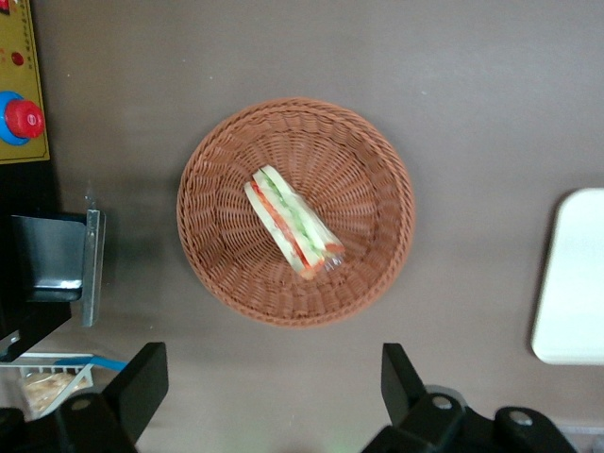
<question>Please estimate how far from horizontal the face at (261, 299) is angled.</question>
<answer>56 degrees</answer>
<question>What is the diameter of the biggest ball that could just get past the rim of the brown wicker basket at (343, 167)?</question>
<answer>27.5 cm</answer>
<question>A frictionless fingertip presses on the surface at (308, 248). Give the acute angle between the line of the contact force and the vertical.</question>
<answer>35 degrees</answer>
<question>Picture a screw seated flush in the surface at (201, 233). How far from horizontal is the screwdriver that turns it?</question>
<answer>29 degrees</answer>
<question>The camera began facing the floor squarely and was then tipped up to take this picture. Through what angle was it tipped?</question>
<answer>16 degrees</answer>
